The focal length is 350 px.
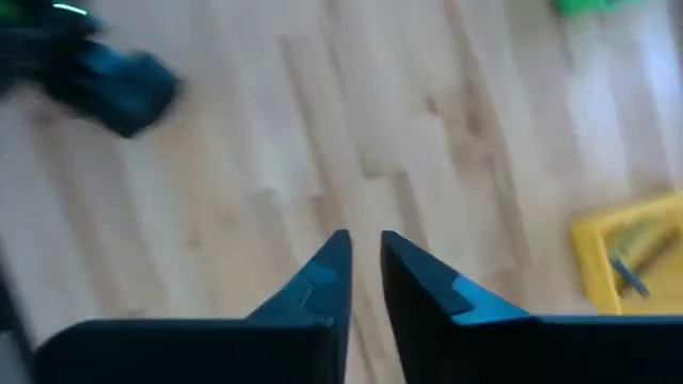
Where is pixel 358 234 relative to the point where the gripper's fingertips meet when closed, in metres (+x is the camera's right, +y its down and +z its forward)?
(0.006, 0.024, 0.238)

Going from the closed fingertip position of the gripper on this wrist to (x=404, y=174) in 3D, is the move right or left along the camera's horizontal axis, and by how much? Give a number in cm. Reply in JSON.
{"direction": "right", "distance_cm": 5.2}

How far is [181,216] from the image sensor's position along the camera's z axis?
0.338m

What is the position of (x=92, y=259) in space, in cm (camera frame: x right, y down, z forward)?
(-24.3, 6.7, 33.8)

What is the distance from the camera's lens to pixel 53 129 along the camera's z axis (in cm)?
32.7

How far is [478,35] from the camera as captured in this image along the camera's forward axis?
33.6 centimetres

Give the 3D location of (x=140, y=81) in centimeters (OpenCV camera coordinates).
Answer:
(-16.2, -8.8, 27.9)

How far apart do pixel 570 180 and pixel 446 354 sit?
36.2cm

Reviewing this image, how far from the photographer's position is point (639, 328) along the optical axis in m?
0.036

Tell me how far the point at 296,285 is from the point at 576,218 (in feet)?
1.241

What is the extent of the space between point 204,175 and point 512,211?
307 millimetres

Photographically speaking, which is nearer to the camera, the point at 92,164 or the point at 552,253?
the point at 92,164

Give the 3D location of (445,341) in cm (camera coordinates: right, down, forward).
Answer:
(1.8, 2.7, 6.2)

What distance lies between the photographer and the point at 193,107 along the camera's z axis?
1.085 ft

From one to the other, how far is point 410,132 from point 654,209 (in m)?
0.235

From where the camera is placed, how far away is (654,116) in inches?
13.76

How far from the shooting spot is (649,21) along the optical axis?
34.2cm

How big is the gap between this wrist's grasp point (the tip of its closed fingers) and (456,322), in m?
0.051

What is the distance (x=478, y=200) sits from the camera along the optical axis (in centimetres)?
34.9

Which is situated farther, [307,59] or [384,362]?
[384,362]

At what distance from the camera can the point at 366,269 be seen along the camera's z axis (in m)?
0.350

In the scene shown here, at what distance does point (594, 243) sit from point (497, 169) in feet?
0.355

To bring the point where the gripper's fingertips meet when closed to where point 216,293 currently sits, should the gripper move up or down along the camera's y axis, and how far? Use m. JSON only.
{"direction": "down", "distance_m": 0.083}

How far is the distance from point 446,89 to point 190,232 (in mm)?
285
